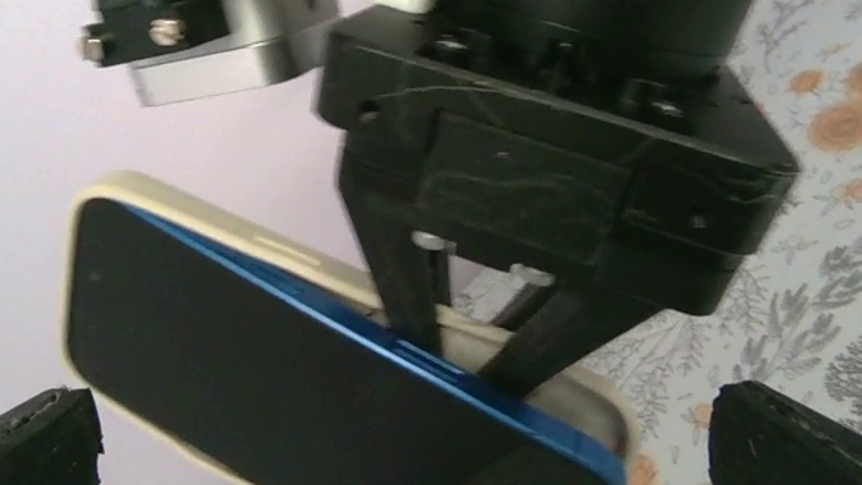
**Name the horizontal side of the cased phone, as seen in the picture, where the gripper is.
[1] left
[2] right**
[2] right

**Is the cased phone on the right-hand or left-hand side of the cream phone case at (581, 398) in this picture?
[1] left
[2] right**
[1] left

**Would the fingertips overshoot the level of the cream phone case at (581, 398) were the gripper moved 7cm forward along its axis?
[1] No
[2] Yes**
[2] Yes

